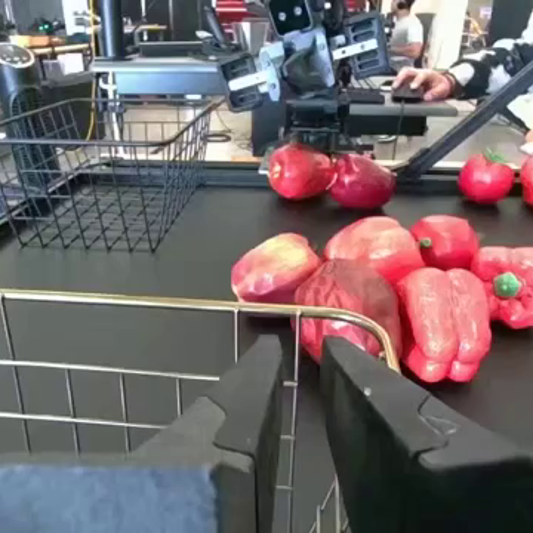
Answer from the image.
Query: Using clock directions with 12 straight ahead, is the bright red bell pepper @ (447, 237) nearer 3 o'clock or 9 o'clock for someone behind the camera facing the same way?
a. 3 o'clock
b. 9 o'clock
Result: a. 3 o'clock
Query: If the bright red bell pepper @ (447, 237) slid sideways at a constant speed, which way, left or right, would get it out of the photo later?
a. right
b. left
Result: b. left
